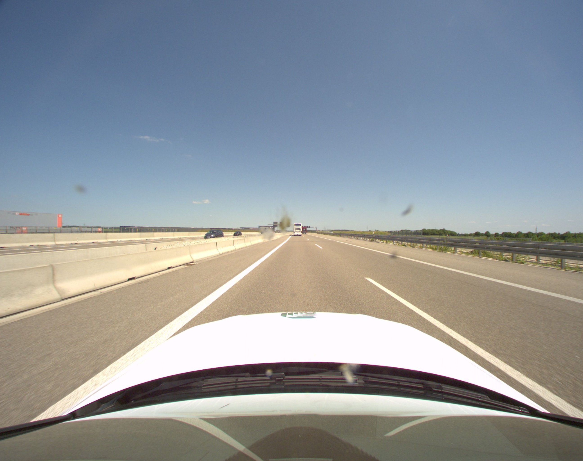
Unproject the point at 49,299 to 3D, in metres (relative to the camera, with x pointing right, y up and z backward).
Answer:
(-5.29, -1.48, -4.69)

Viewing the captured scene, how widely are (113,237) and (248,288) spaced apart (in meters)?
33.9

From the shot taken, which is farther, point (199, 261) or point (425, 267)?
point (199, 261)

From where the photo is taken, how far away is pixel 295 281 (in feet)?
21.7

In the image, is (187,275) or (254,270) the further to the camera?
(254,270)

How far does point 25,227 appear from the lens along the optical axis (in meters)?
38.4

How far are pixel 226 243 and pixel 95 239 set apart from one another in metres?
22.8

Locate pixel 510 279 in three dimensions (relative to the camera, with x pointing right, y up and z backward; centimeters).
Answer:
(668, -153, -679)

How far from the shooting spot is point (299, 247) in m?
20.2

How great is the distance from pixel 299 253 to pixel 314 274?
7241 millimetres

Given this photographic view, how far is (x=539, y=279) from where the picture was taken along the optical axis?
658 cm

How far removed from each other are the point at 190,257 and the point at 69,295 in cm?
582

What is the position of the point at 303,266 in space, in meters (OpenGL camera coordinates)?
(0.34, -1.61, -9.48)

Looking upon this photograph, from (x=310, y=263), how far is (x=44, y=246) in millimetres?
28226

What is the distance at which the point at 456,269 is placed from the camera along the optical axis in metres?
8.54

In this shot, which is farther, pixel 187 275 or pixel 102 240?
pixel 102 240

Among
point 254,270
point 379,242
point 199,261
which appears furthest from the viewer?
point 379,242

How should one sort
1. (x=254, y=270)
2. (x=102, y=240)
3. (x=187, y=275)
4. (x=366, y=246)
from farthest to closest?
(x=102, y=240) → (x=366, y=246) → (x=254, y=270) → (x=187, y=275)

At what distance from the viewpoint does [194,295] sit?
5208 mm

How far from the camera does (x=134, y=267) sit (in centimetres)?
723

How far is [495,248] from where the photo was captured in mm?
11607

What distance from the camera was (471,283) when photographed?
6277 millimetres

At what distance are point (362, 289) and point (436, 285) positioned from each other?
2167mm
